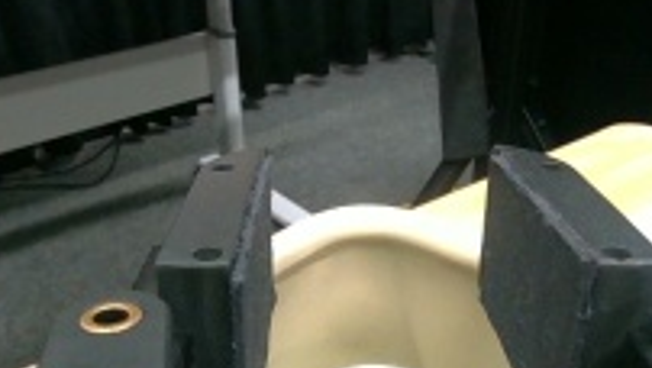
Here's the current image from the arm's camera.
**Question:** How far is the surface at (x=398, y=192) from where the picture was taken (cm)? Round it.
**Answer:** 174 centimetres.

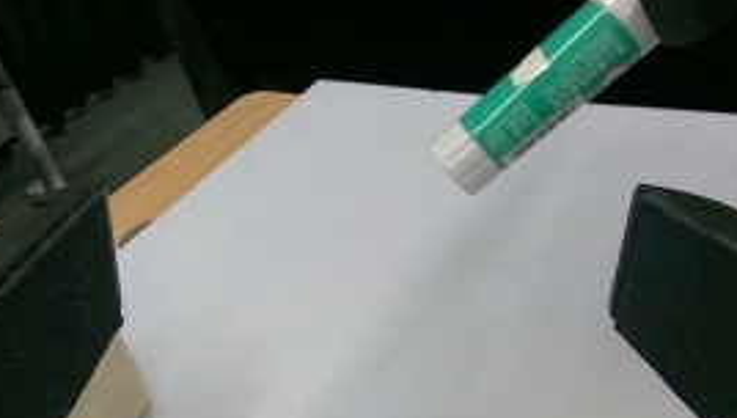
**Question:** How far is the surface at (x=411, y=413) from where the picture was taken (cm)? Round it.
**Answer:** 28 centimetres.

